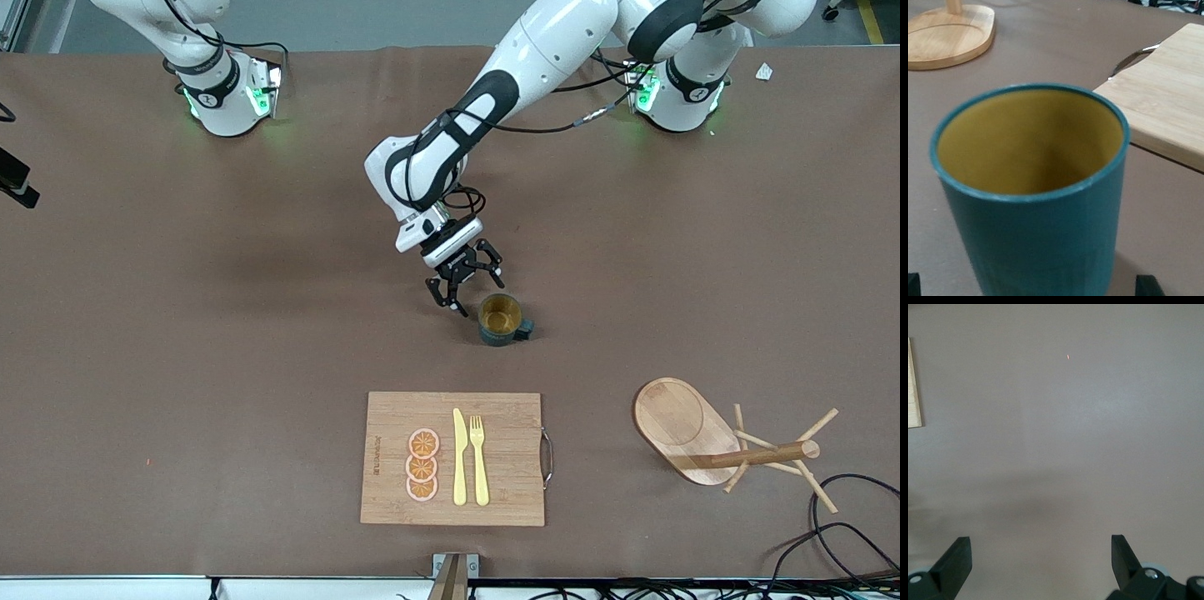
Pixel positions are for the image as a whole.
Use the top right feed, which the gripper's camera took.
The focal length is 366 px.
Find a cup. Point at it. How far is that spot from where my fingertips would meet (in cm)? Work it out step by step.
Where the fingertips would meet: pixel (1028, 295), depth ~ 16.4 cm
Cup: pixel (1028, 210), depth ~ 12.4 cm
Forward = object depth - fingertip depth = 12.4 - 16.4 = -4.0 cm
Right of the fingertips ~ 0.3 cm
Down from the fingertips ~ -4.4 cm
Total distance = sqrt(forward**2 + right**2 + down**2) = sqrt((-4.0)**2 + 0.3**2 + (-4.4)**2) = 6.0 cm
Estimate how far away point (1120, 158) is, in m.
0.136
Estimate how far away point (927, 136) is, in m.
0.321
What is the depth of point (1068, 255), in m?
0.145
